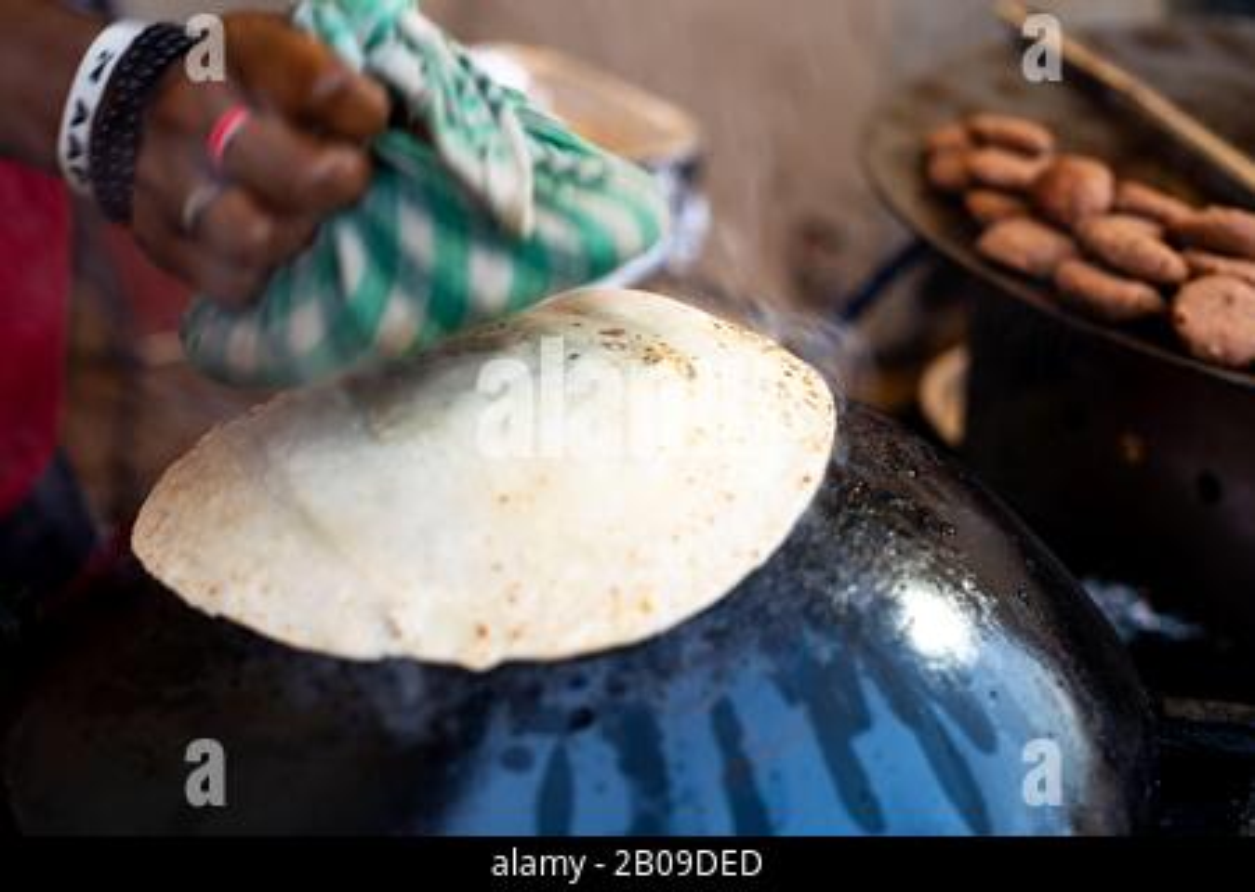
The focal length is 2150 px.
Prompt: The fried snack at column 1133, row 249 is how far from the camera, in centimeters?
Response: About 109.7cm from the camera.

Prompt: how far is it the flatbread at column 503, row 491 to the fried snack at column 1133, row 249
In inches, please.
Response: Just about 18.1in.

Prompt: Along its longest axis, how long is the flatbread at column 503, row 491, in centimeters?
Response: Approximately 25.7cm.

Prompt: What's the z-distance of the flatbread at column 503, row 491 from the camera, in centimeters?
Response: About 77.2cm from the camera.

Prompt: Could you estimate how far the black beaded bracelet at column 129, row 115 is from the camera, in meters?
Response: Somewhere near 0.773m.

